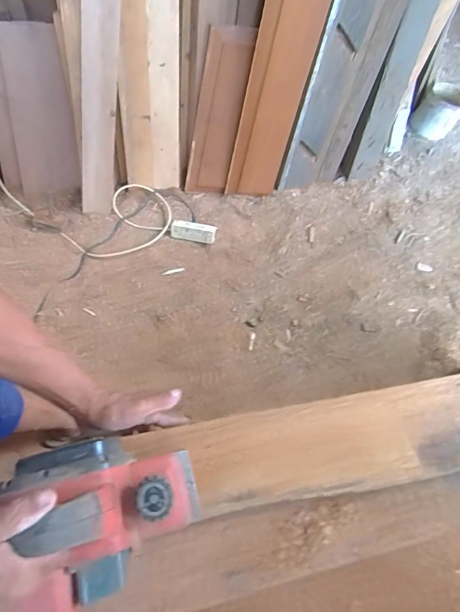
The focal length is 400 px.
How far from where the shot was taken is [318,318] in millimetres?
1452

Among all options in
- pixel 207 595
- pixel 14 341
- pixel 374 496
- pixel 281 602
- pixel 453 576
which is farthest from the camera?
pixel 453 576

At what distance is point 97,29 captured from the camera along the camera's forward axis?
3.052ft

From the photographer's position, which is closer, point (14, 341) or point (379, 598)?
point (14, 341)

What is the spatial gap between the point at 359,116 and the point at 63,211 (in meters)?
1.159

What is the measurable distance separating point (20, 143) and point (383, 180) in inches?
57.98

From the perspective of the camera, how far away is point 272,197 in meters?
1.576

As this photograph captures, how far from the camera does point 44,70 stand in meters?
1.088

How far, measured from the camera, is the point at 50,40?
1.020m

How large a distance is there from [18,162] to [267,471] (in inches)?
54.01

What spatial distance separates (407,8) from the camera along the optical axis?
118.5 centimetres

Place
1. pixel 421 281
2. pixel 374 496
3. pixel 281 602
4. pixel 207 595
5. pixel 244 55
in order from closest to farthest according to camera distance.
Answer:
pixel 207 595, pixel 374 496, pixel 281 602, pixel 244 55, pixel 421 281

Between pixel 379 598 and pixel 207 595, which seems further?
pixel 379 598

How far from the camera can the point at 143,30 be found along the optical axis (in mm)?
1016

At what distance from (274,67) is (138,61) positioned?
17.17 inches

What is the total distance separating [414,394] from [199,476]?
314 mm

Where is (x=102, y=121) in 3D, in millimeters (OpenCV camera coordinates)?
(-420, -610, 1169)

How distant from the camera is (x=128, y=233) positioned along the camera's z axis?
138.4 cm

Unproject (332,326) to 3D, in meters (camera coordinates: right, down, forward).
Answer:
(0.328, 0.047, 1.445)

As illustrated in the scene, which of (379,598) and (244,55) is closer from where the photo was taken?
(379,598)

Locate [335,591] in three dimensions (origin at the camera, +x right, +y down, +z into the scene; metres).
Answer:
(0.165, 0.474, 0.793)

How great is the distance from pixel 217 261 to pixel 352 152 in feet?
2.359

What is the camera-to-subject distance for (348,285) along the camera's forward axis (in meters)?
1.517
